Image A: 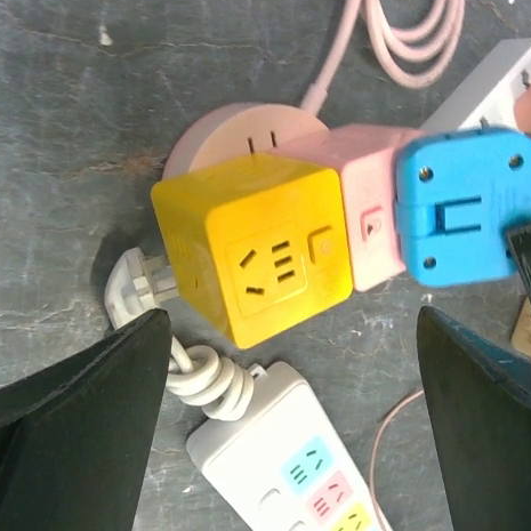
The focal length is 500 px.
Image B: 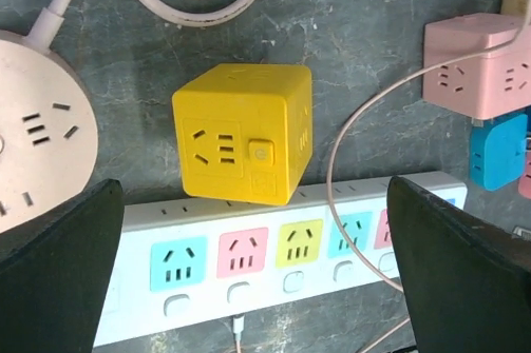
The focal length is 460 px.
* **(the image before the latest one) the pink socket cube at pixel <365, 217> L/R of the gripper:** right
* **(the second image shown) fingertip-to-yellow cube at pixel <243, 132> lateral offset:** left: 5 millimeters
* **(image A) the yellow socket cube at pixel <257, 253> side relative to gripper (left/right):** left
